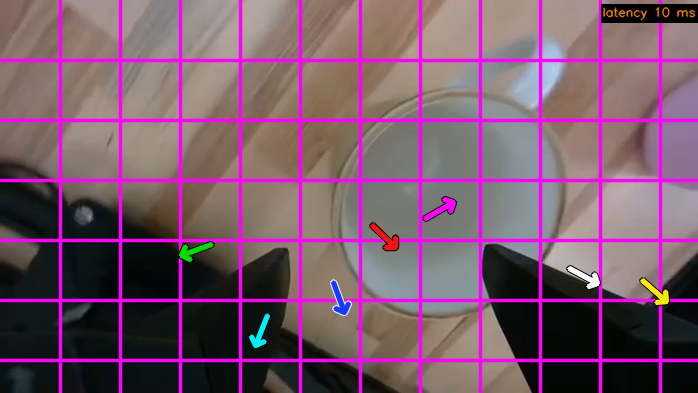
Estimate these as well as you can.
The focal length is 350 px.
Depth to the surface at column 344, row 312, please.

~280 mm

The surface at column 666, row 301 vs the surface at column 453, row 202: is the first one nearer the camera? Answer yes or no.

no

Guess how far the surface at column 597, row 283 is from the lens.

~314 mm

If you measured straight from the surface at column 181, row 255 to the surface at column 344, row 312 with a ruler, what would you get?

~128 mm

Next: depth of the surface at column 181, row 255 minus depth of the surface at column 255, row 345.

~146 mm

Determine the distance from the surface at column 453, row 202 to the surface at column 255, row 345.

~206 mm

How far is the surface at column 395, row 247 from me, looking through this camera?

~270 mm

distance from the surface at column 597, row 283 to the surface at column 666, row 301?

~84 mm

